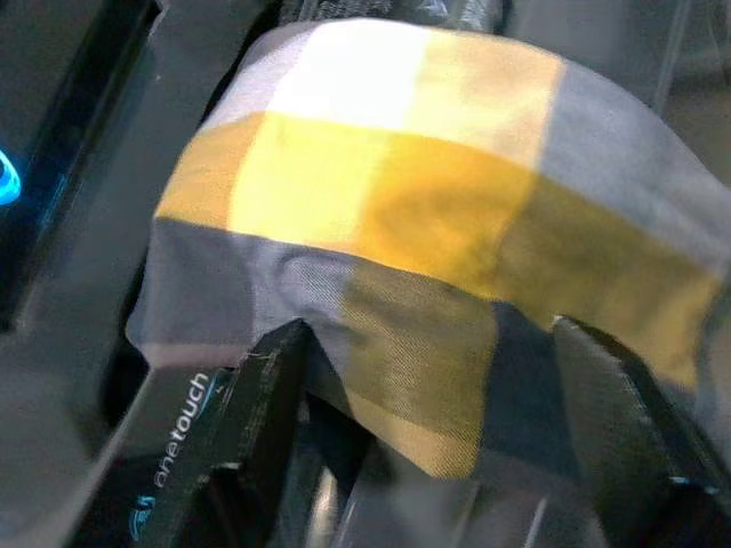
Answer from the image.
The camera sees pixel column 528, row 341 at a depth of 10.7 cm.
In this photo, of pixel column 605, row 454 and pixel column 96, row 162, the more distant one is pixel column 96, row 162.
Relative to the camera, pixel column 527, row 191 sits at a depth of 10.5 cm.
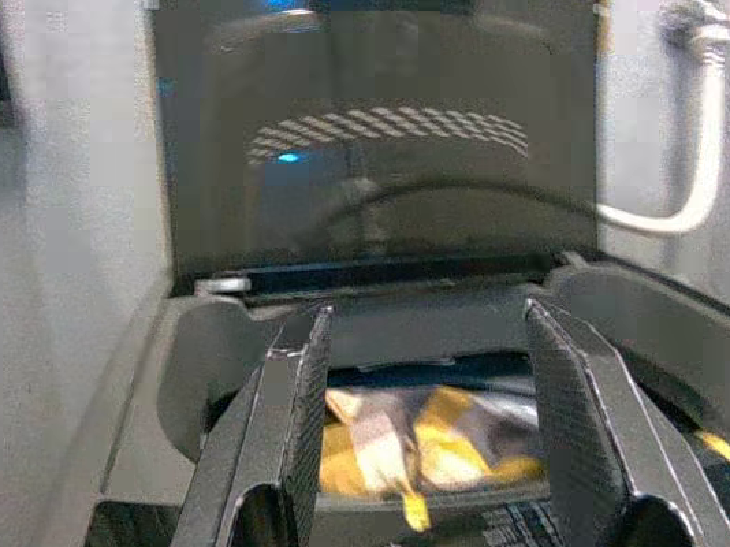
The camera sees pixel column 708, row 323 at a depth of 42.6 cm.
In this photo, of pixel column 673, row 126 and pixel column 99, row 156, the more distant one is pixel column 673, row 126.
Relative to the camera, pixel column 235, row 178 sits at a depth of 48.7 cm.
